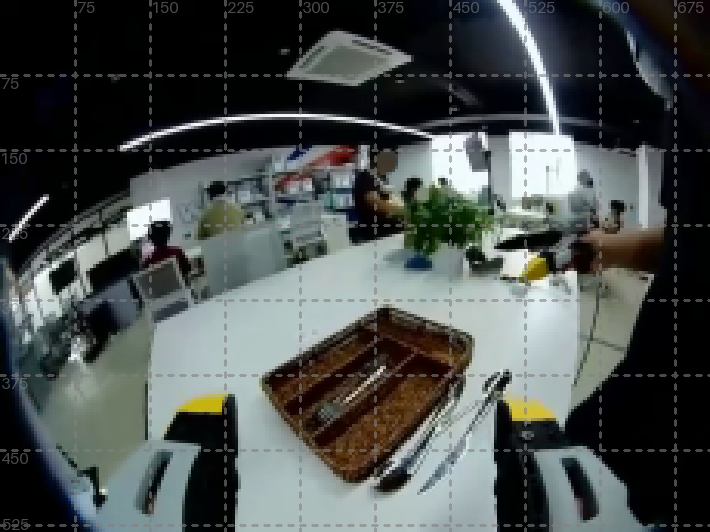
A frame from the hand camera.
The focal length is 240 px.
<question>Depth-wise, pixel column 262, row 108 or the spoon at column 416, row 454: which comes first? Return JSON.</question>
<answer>{"result": "spoon at column 416, row 454"}</answer>
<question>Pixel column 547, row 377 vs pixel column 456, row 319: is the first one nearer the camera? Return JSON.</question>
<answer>{"result": true}</answer>
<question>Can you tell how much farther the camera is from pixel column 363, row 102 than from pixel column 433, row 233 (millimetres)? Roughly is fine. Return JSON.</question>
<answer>{"result_mm": 2159}</answer>
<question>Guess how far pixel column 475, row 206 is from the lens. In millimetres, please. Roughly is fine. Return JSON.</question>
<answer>{"result_mm": 704}</answer>
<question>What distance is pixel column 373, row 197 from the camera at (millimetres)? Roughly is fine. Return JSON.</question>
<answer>{"result_mm": 1510}</answer>
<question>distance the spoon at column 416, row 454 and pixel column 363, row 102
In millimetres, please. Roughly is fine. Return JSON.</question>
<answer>{"result_mm": 4180}</answer>
